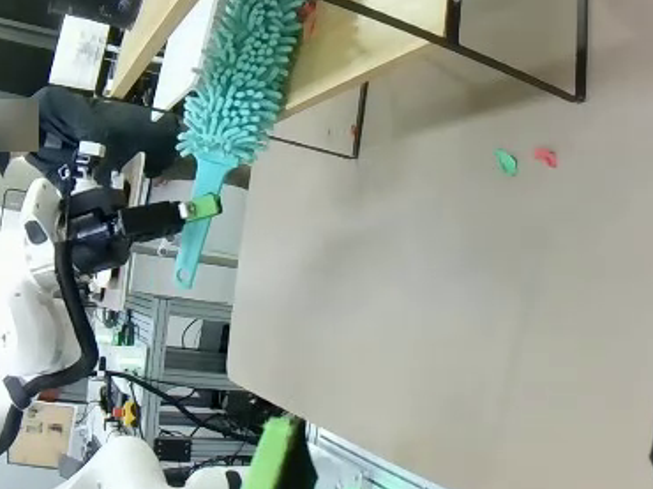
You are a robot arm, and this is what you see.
camera-to-shelf at <373, 16> distance:
18in
est. distance the shelf at <373, 16> to the spot at pixel <585, 413>:
14in
the spot at pixel <440, 463> ↔ the spot at pixel <315, 285> distance:
14in
the spot at pixel <39, 73> / the spot at pixel <579, 120> distance:
207in
more distant: the spot at pixel <579, 120> or the spot at pixel <32, 43>:
the spot at pixel <32, 43>
the spot at pixel <585, 413> observed depth:
19in
